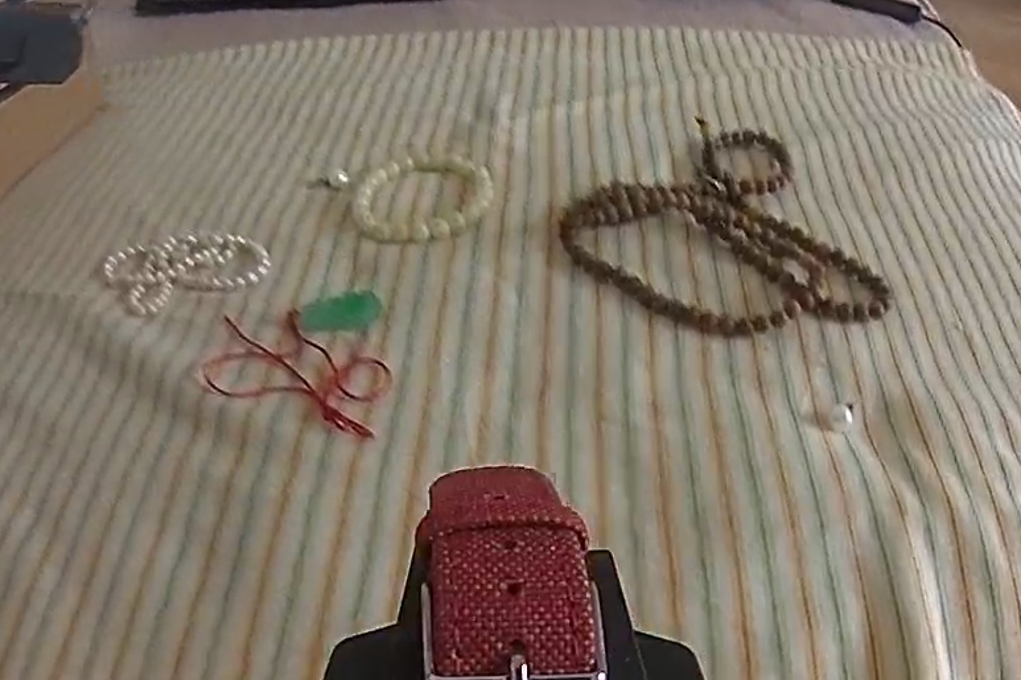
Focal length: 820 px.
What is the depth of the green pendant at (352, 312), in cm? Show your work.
Physical span ≈ 3.1 cm
Endpoints: (297, 316), (383, 310)
Span in the image = √((383 − 297)² + (316 − 310)²) = 86 px
Depth = focal length × physical span / span in the image = 820 × 3.1 / 86 = 29.6 cm
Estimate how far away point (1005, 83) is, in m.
1.17
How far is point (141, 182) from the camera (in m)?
0.36
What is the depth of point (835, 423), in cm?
25.0
